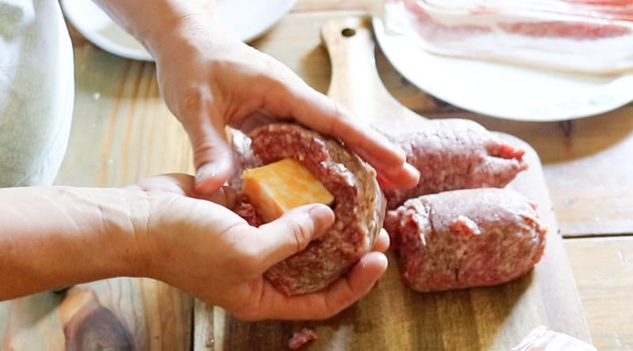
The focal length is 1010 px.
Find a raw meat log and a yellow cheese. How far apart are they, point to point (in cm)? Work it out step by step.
Raw meat log: at (345, 206), depth ≈ 58.1 cm
Yellow cheese: at (282, 188), depth ≈ 57.3 cm
Difference across the image ≈ 3.7 cm
Depth difference = 58.1 − 57.3 = 0.8 cm
Straight-line distance = √(difference across the image² + depth difference²) = √(3.7² + 0.8²) = 3.8 cm
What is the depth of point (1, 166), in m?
0.585
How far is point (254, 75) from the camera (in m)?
0.601
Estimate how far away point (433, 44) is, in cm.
80.7
